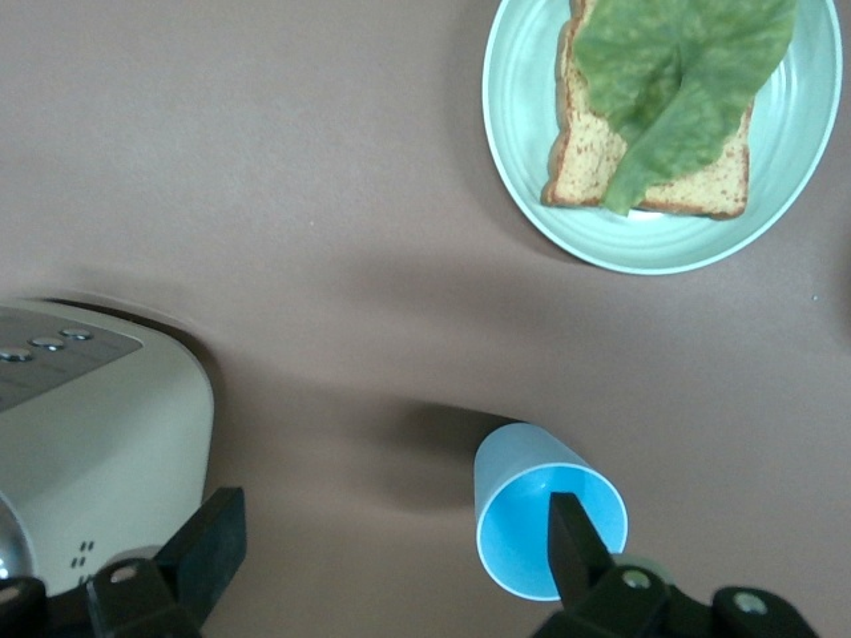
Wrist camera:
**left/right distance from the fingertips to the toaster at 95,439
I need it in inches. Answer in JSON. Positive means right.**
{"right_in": -4.5}

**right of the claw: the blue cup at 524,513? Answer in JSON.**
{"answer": true}

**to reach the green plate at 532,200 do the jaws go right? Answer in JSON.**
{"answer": true}

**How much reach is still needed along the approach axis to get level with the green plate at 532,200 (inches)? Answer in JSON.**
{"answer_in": 5.6}

